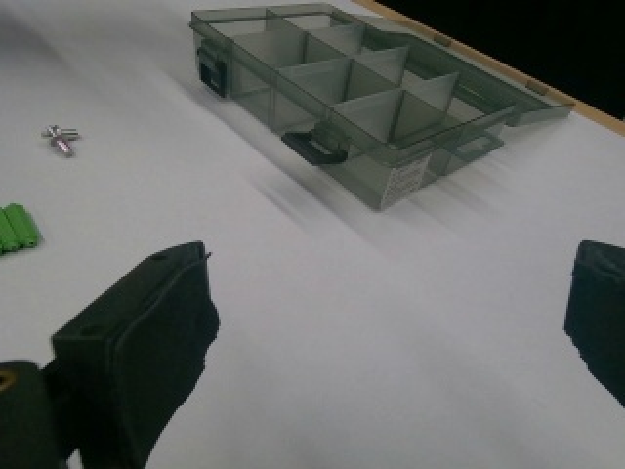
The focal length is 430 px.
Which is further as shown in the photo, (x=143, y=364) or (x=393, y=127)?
(x=393, y=127)

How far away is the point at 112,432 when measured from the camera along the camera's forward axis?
0.208ft

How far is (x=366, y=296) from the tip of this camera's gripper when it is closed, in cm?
8.4

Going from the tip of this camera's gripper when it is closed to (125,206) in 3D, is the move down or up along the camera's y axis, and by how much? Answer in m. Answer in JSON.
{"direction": "up", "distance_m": 0.020}

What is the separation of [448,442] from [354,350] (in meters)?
0.048

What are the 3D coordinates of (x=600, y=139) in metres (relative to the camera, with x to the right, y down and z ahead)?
(0.253, -0.083, 0.349)

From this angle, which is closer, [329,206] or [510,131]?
[329,206]

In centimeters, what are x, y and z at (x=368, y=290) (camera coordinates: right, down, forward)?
(2.6, 2.6, 19.5)

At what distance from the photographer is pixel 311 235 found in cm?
21.7

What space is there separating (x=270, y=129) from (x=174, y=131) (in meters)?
0.059

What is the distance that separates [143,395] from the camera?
0.068 meters

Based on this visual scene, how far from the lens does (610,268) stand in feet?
0.239

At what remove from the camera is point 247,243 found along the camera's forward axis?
20.8 centimetres

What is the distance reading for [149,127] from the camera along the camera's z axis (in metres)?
0.267

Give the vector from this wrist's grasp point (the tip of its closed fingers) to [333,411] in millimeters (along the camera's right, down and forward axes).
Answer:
(-11, 57, 41)

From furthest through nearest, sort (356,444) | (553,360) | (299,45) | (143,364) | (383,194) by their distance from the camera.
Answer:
1. (299,45)
2. (383,194)
3. (553,360)
4. (356,444)
5. (143,364)

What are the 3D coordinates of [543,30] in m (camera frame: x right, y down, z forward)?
(0.903, -0.798, 1.572)

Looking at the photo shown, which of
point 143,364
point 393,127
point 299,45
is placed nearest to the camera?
point 143,364

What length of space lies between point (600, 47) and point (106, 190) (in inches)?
69.30

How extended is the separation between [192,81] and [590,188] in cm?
29.9

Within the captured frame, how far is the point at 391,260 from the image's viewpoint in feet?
0.692

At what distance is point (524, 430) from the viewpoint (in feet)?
0.503

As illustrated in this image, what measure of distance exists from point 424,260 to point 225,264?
0.322 ft

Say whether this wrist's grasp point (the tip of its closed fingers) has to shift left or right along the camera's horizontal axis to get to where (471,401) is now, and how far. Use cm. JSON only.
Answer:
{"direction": "right", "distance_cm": 4.3}

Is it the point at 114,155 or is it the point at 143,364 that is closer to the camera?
the point at 143,364

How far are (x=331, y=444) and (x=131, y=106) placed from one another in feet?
0.787

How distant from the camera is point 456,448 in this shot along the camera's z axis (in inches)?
5.77
